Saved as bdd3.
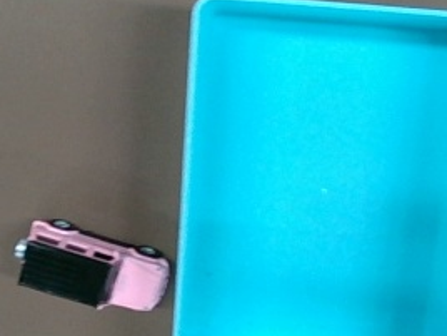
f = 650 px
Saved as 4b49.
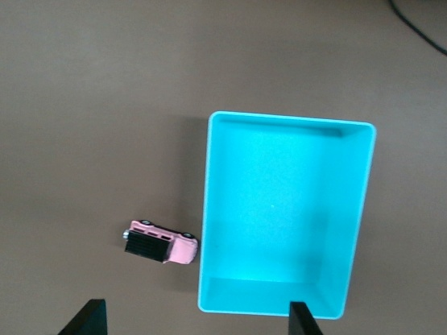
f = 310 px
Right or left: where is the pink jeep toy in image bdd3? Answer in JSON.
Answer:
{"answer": "left"}
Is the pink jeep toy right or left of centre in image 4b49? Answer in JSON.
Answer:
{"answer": "left"}
